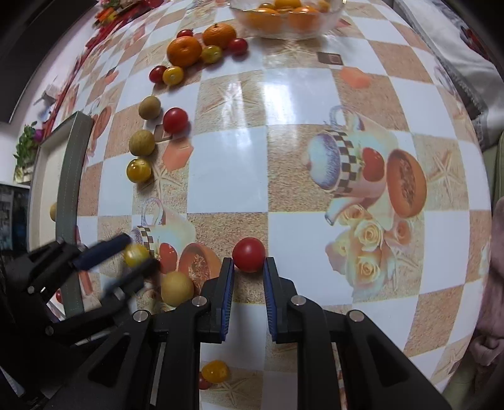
**If someone looks at this photo as it is, which side, right or left, should they search for the yellow tomato at (174,74)?**
Left

**On which side should I place a label so it sits over the yellow tomato at (174,74), right or left?**
Left

